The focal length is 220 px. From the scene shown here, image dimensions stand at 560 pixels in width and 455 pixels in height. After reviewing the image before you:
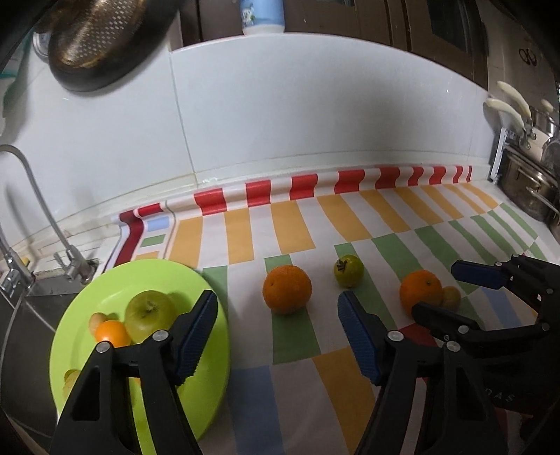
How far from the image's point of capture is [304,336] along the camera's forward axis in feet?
0.517

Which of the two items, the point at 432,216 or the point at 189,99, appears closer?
the point at 189,99

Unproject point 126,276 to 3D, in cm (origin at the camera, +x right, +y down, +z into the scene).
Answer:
(-17.4, 4.4, 20.1)

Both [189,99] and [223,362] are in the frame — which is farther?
[189,99]

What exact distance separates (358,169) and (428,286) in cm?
21.6

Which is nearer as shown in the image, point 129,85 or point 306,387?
point 306,387

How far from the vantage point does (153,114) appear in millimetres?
219

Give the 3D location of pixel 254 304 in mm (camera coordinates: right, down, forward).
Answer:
(-21, 60, 186)

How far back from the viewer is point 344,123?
275 mm

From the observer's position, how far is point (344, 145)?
11.71 inches

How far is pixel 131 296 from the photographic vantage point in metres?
0.188

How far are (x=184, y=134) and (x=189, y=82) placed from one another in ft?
0.248

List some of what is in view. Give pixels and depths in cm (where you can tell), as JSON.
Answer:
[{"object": "small yellow fruit", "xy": [452, 296], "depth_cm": 13.9}, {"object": "green tomato-like fruit", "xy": [348, 271], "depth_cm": 18.0}, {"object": "green apple", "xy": [151, 317], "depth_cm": 12.8}, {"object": "white tiled wall", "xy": [315, 116], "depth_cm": 26.4}, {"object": "lime-green plate", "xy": [210, 350], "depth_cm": 13.8}, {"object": "colander", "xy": [102, 35]}]

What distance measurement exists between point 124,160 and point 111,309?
21.3cm

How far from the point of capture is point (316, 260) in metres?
0.222

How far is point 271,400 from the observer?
0.119m

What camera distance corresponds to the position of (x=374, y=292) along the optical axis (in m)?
0.182

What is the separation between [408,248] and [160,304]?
0.257 metres
